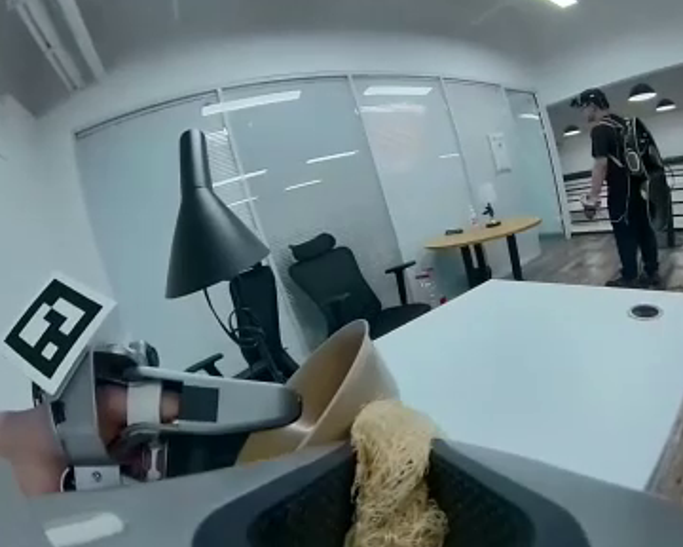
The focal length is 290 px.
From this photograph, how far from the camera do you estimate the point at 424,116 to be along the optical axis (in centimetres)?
253.5

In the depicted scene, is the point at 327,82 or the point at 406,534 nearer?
the point at 406,534

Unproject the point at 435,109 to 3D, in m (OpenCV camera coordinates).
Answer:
(0.872, -1.667, 2.585)

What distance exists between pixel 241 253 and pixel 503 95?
405.1cm

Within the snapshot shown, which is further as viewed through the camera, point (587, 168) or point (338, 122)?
point (587, 168)

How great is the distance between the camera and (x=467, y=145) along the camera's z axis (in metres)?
2.734

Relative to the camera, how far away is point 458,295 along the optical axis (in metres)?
2.643

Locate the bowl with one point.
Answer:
(321, 388)

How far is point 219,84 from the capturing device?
6.339 ft

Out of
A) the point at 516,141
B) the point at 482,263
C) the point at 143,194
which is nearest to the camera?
the point at 143,194

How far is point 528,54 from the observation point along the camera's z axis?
309.8 cm

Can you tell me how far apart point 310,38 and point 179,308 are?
2.338 metres

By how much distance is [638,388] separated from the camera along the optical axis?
21.3cm

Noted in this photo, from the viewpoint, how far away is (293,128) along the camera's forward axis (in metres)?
2.134

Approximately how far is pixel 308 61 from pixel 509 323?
8.371 ft

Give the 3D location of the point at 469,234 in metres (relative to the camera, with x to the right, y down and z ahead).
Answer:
(1.009, -0.328, 2.134)

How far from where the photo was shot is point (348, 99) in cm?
227.6

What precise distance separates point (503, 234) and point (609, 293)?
146.2 centimetres
